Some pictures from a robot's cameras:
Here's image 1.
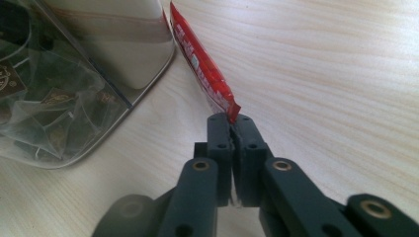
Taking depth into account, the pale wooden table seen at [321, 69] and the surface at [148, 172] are 14.6 centimetres apart.
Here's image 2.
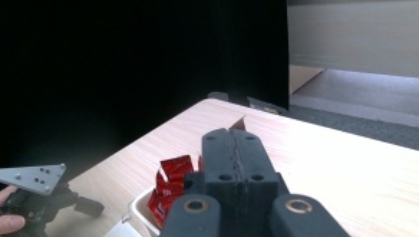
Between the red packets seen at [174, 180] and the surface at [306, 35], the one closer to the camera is the red packets seen at [174, 180].
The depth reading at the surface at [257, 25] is 152.0 centimetres.
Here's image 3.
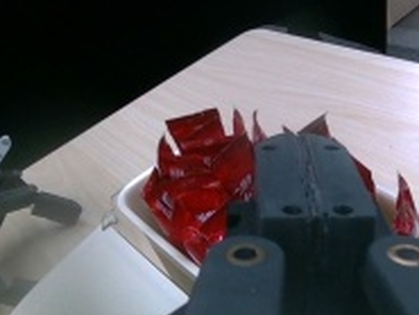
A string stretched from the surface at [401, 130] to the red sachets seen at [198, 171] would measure 28.8 centimetres.
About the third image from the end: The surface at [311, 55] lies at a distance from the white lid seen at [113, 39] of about 14.3 centimetres.
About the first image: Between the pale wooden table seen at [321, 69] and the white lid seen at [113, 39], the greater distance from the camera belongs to the pale wooden table.
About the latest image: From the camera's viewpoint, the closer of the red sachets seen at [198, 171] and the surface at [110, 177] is the red sachets seen at [198, 171].
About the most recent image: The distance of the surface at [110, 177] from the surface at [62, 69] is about 86.0 centimetres.
